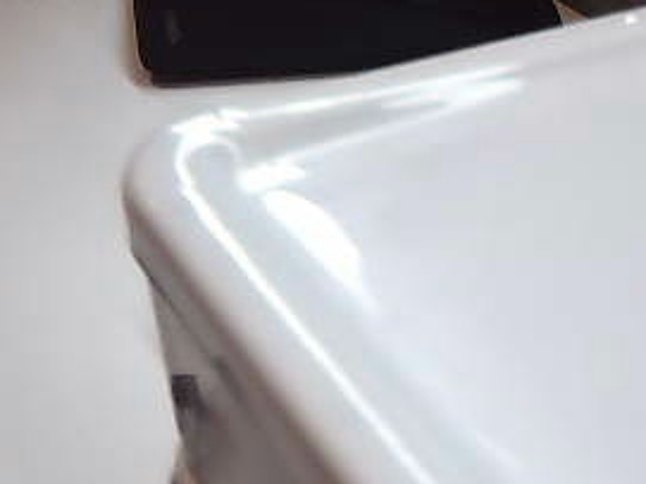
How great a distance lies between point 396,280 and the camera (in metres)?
0.111

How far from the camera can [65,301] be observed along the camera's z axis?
0.543 metres

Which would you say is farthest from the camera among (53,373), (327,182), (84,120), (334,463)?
(84,120)

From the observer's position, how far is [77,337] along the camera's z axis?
20.41 inches

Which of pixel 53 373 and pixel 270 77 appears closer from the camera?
pixel 53 373

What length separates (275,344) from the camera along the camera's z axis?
0.104m

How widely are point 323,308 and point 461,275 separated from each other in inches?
0.61

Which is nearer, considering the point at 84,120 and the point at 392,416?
the point at 392,416

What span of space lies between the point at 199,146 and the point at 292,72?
1.995 feet

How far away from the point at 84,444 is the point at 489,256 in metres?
0.370

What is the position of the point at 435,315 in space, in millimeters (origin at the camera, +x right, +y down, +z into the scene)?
(11, 7, 106)

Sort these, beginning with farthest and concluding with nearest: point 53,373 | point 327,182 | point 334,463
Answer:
1. point 53,373
2. point 327,182
3. point 334,463

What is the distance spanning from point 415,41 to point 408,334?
0.656 m

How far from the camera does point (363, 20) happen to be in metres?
0.769

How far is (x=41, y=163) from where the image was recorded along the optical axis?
65.6cm

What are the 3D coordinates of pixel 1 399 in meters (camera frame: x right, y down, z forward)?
(-0.135, 0.068, 0.484)

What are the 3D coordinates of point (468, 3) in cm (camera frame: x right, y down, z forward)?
(10.4, -17.1, 78.6)

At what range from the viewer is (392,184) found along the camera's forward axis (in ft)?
0.411

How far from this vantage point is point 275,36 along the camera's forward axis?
2.454ft

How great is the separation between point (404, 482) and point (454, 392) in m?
0.012

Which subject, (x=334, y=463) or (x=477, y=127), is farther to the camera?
(x=477, y=127)

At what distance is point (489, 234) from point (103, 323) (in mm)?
427

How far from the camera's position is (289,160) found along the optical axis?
129 millimetres
